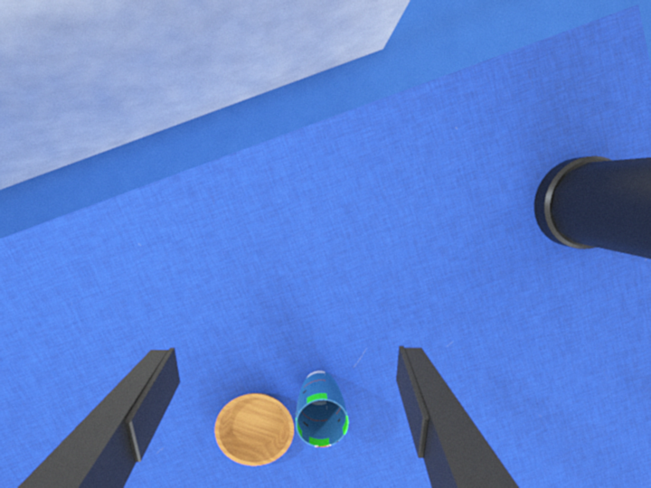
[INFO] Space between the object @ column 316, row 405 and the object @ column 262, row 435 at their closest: 0.6 inches
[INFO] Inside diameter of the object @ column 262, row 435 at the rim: 2.8 inches
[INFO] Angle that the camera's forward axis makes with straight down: 9 deg
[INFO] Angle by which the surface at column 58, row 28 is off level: 90 deg
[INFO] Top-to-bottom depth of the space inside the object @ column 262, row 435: 0.6 inches
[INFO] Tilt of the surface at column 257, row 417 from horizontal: 0 deg
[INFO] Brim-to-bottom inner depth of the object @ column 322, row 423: 2.4 inches
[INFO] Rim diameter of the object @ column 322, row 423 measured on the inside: 1.8 inches
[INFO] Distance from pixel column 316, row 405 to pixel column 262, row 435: 2.6 inches
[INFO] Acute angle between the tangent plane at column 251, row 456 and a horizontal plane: 64 deg
